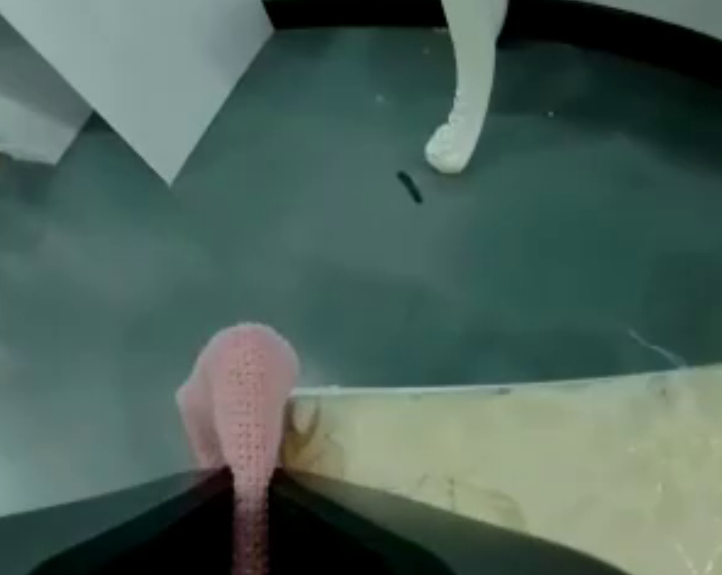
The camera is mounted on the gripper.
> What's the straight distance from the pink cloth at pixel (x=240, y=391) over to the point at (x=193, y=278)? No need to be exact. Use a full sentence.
The pink cloth at pixel (x=240, y=391) and the point at (x=193, y=278) sit about 0.62 metres from each other.
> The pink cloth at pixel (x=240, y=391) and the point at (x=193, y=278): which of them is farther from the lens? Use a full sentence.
Comparing how far the pink cloth at pixel (x=240, y=391) and the point at (x=193, y=278) are from the camera, the farther is the point at (x=193, y=278).
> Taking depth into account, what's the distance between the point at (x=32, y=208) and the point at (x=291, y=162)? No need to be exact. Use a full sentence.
The point at (x=32, y=208) and the point at (x=291, y=162) are 0.90 metres apart.
